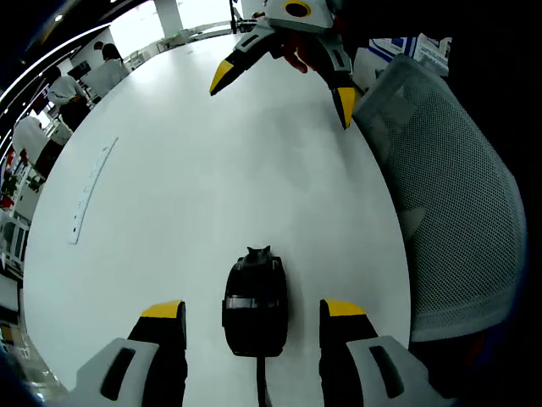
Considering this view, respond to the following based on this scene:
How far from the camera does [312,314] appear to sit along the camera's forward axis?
0.169 metres

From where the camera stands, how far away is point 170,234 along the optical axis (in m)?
0.216

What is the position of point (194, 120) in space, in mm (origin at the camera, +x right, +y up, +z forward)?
(-139, 194, 315)

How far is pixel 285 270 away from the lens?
19.0cm

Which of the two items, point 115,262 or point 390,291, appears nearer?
point 390,291

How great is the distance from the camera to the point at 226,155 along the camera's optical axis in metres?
0.264

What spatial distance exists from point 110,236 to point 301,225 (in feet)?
0.989

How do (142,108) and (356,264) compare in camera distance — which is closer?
(356,264)

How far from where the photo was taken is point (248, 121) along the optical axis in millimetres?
297

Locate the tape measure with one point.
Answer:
[255,298]

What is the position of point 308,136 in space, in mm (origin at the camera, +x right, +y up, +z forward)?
(77, 130, 271)

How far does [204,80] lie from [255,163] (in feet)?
1.310

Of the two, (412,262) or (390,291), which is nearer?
(390,291)

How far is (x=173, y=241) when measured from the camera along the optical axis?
0.697 ft

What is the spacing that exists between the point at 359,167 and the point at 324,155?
5.8cm

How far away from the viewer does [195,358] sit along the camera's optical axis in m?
0.151

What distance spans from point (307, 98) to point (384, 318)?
418 millimetres

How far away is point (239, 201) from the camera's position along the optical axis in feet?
0.752
